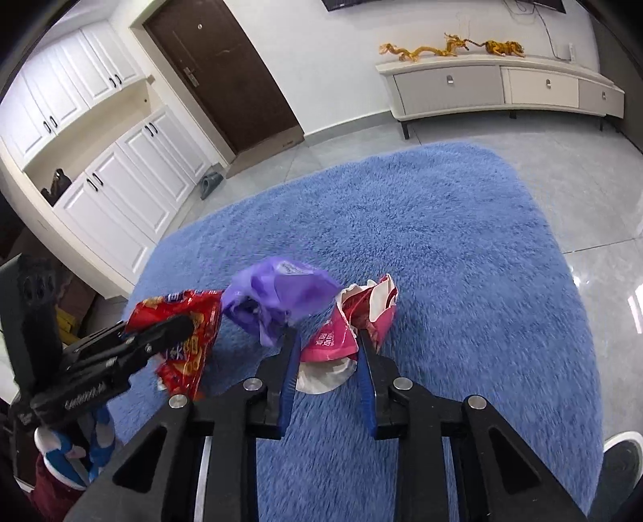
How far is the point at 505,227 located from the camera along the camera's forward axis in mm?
145

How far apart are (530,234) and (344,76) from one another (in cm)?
150.5

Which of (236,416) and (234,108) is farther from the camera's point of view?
(234,108)

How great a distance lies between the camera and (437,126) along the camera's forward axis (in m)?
1.12

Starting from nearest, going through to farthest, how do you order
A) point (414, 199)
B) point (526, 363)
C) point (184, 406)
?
point (184, 406), point (526, 363), point (414, 199)

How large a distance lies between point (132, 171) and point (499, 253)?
6.940 feet

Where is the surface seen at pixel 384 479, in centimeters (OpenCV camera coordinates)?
(3.0, 10.9, 9.5)

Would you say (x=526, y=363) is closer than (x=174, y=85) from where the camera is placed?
Yes

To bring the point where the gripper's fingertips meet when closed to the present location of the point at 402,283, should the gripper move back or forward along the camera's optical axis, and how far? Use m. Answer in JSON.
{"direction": "forward", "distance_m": 0.030}

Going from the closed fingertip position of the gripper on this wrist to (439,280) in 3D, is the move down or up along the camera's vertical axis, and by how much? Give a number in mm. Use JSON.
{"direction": "up", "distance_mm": 32}

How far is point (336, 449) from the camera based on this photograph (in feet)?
0.38

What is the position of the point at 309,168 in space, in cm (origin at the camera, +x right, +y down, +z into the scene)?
(-10.3, -61.4, 135.5)

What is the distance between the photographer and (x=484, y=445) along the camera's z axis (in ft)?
0.15

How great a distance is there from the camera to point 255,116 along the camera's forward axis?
193.3 cm

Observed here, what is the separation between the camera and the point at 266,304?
0.450 feet

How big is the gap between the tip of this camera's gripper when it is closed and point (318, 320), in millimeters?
28

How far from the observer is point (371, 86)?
1159 mm

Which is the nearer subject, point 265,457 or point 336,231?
point 265,457

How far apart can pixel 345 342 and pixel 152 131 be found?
2358 millimetres

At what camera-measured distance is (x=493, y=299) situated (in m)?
0.12

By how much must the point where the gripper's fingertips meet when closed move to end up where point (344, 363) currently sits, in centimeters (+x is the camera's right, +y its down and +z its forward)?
(0.7, 0.7, -1.7)

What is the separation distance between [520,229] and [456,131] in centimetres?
127.3

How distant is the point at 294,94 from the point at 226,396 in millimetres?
1677

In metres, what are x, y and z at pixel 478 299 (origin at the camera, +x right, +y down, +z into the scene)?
(0.092, 0.016, 0.130)

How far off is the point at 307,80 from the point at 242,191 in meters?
0.87

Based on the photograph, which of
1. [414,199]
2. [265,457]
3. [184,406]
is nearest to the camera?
[184,406]

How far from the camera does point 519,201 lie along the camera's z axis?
150 millimetres
